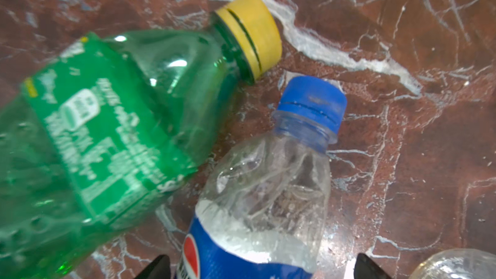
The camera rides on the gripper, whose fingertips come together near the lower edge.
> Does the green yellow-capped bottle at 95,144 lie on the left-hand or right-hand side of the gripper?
Left
